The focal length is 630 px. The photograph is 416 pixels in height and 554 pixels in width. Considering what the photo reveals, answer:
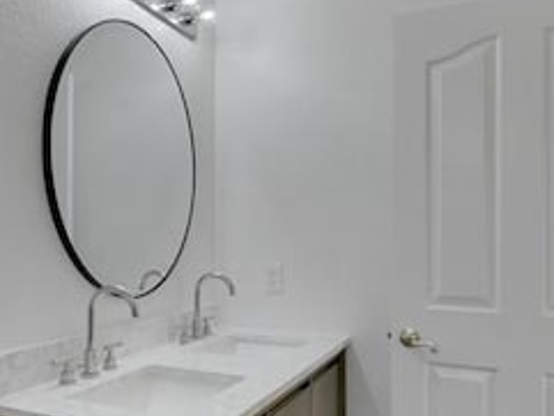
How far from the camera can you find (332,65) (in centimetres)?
258

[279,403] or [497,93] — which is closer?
[279,403]

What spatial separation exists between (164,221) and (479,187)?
3.38ft

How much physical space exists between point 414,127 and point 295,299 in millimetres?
786

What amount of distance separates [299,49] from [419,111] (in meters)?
0.60

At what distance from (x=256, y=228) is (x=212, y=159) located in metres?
0.35

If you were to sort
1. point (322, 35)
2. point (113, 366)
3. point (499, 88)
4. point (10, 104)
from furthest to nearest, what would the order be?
1. point (322, 35)
2. point (499, 88)
3. point (113, 366)
4. point (10, 104)

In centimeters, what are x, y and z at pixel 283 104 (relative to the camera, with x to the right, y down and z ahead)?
(0, -41, 262)

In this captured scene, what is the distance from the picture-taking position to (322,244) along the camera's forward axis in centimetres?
254

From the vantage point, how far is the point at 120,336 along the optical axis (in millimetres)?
1937

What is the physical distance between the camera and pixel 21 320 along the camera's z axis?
1.52 metres

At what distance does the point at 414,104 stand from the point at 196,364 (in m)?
1.13

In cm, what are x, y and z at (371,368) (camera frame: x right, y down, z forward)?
(33, 61, 246)

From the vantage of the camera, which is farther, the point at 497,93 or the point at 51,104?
the point at 497,93

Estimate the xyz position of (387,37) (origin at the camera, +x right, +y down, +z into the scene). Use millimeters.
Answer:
(374, -626, 2517)

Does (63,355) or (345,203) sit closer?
(63,355)

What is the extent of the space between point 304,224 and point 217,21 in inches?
37.9

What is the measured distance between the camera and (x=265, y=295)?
2.59m

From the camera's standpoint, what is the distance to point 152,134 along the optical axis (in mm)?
2180

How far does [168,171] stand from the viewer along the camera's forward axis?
2.28 m

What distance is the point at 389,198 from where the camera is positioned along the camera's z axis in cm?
247

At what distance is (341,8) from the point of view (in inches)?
102

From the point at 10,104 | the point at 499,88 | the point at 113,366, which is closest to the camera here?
the point at 10,104
